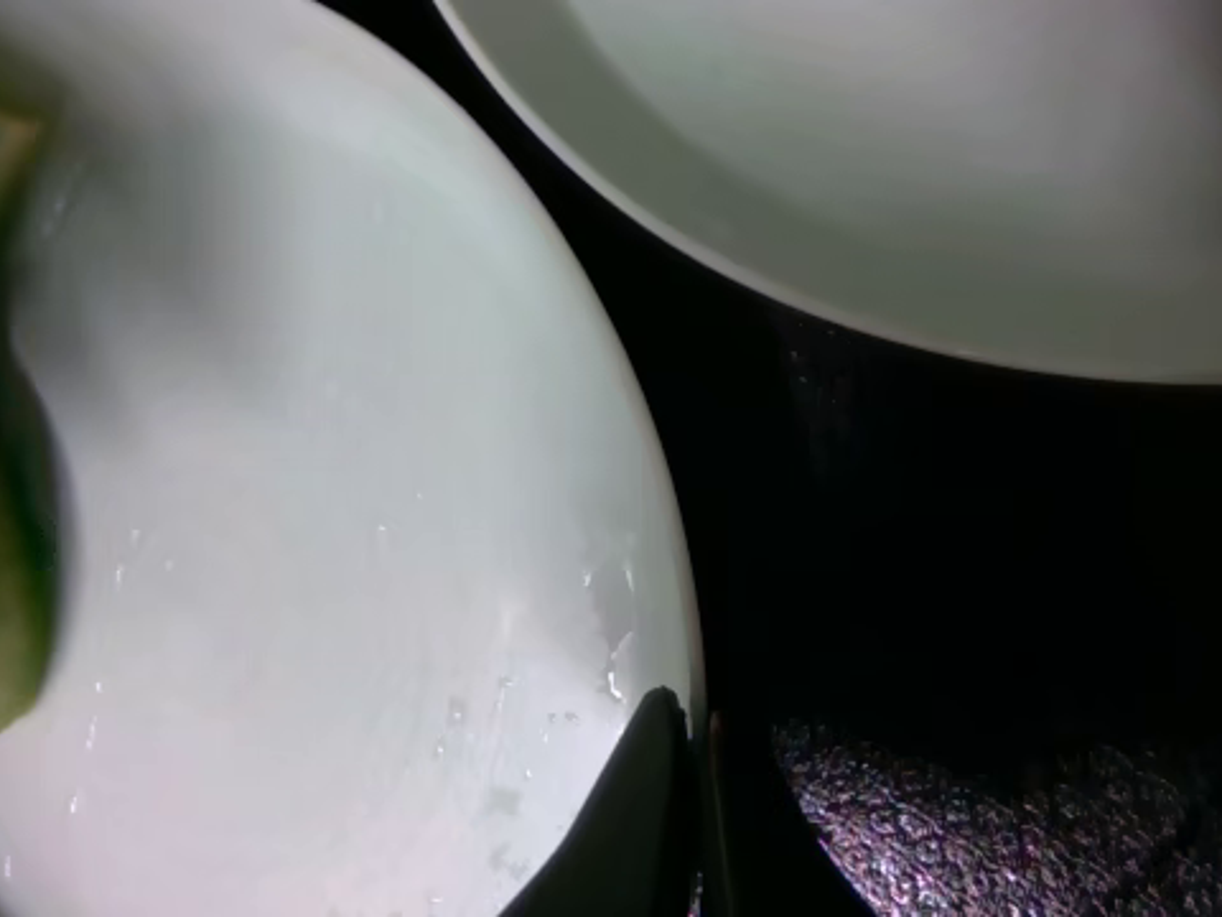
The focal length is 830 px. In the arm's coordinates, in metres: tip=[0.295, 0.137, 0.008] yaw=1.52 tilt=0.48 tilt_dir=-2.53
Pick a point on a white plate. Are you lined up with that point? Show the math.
White plate: pixel (378, 620)
Where the gripper would land: (717, 709)
Error right in the image ≈ -0.051 m
Error up in the image ≈ 0.008 m
Image right, in the arm's axes = (cos(yaw), sin(yaw)) = (cos(1.52), sin(1.52)) = (0.051, 0.999)
Image up, in the arm's axes = (-sin(yaw), cos(yaw)) = (-0.999, 0.051)
Move = error right × image right + error up × image up = -0.051 × (0.051, 0.999) + 0.008 × (-0.999, 0.051) = (-0.011, -0.051) m
New position = tip + move = (0.295, 0.137) + (-0.011, -0.051) = (0.284, 0.086) m
Distance to move = √((-0.011)² + (-0.051)²) = 0.052 m
Lined up (within 0.02 m)? 0.052 ≥ 0.02, so no
